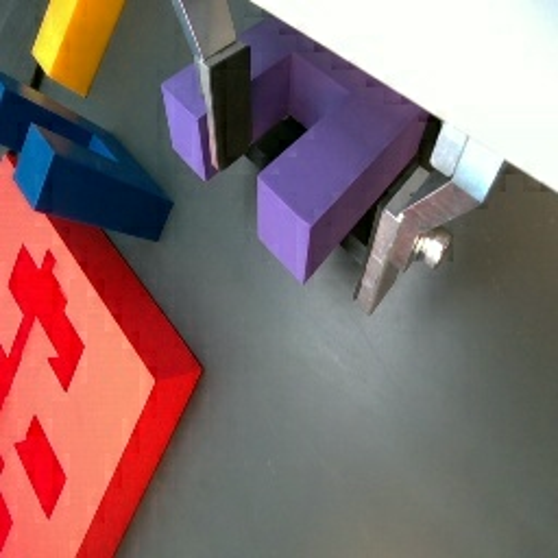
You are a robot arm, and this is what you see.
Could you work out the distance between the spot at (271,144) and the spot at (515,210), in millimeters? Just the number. 148
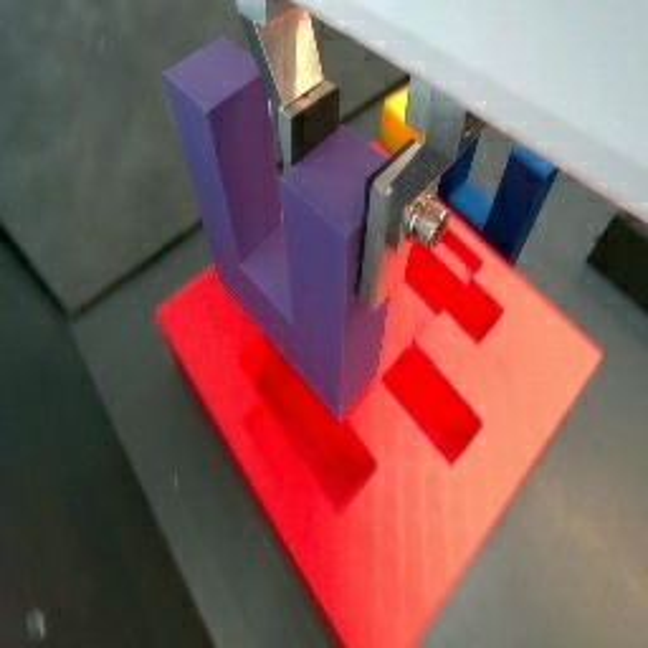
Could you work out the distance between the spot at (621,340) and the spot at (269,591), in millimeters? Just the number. 336
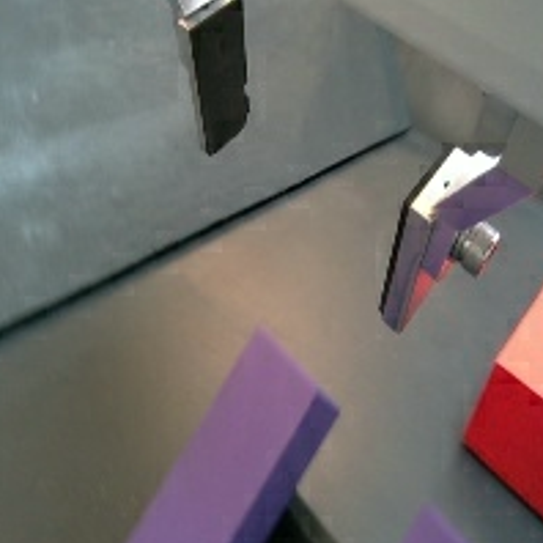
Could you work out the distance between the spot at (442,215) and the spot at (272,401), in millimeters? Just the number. 70
